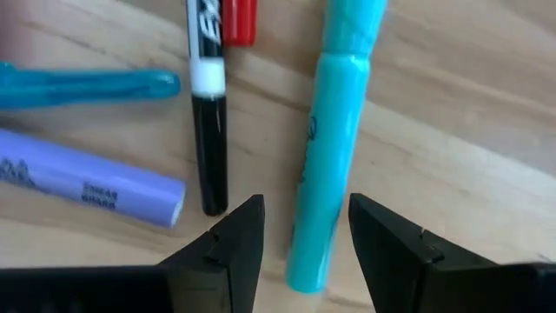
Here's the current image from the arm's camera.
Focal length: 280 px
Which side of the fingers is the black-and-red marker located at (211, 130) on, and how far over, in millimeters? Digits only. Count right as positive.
-36
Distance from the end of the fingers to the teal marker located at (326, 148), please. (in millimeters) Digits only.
25
